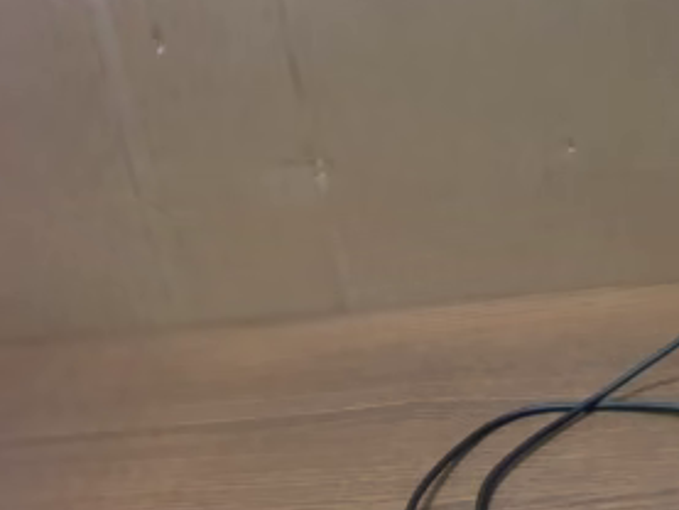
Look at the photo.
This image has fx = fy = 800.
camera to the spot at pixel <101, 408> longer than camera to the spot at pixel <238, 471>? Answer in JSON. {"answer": true}
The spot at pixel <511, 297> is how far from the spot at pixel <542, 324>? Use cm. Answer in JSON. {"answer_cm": 5.8}
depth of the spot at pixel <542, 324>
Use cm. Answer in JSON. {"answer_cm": 57.4}
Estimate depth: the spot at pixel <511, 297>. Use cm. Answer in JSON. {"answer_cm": 62.8}
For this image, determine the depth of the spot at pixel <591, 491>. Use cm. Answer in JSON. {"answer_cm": 38.6}
